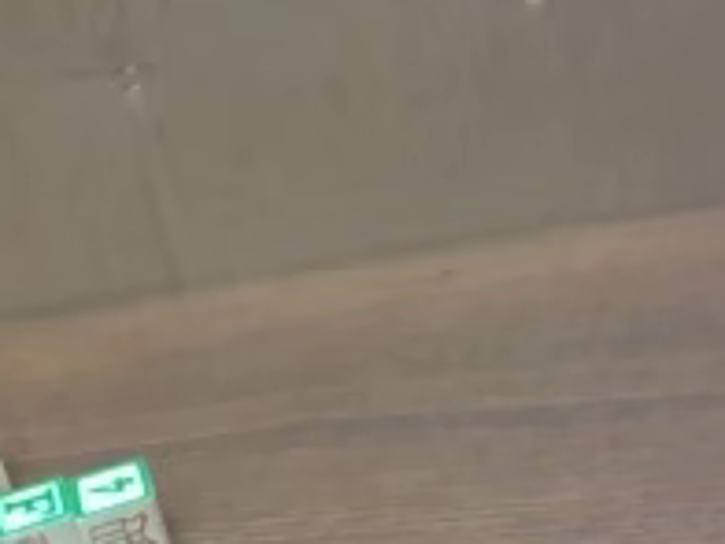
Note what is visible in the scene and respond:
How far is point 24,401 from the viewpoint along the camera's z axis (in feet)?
1.849

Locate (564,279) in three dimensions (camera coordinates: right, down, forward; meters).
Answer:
(0.085, 0.004, 0.576)

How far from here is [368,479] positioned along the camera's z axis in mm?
459

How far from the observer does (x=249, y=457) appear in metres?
0.485

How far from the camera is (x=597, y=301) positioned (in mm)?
552

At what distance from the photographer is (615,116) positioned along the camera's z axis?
60.6cm

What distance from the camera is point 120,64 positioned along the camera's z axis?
60.5 cm

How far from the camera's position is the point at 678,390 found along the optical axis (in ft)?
1.571

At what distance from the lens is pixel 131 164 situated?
62.6 centimetres

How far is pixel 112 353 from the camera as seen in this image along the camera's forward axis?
1.949 ft

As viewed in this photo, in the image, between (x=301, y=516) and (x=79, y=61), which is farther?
(x=79, y=61)

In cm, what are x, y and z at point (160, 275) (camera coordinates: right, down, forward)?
(-10.9, 0.2, 65.2)

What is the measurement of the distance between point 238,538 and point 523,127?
0.265 meters

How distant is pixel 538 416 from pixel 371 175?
7.37 inches

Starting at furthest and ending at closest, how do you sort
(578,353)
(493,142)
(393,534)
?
1. (493,142)
2. (578,353)
3. (393,534)

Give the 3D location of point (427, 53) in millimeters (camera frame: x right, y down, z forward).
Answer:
(27, -102, 596)

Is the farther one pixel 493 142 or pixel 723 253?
pixel 493 142

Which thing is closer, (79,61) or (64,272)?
(79,61)

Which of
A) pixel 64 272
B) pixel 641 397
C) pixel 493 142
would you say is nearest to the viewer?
pixel 641 397

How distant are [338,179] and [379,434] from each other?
17.8 cm

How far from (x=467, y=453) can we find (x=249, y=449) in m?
0.087

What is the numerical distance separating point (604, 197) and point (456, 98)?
8.6 cm

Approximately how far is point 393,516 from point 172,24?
28.2 cm
